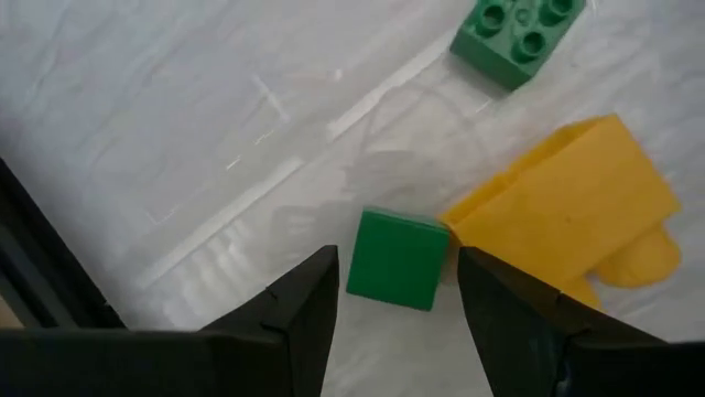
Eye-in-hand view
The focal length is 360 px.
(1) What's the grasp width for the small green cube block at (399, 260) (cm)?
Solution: 3.0
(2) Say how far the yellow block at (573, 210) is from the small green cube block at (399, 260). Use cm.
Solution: 5.7
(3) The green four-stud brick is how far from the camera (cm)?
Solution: 12.3
